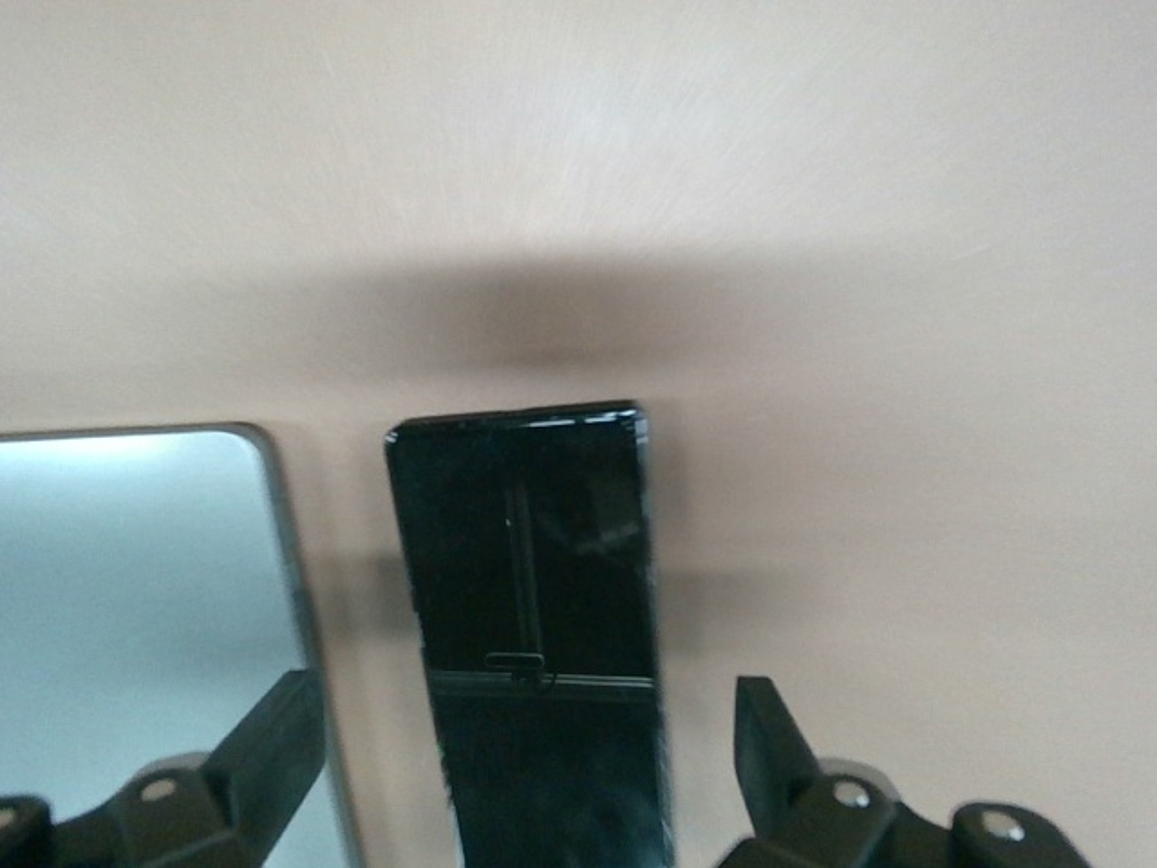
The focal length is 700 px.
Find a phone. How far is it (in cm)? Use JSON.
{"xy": [525, 516], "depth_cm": 18.0}
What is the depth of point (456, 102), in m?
0.169
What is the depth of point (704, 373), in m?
0.185
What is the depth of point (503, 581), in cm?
18.6
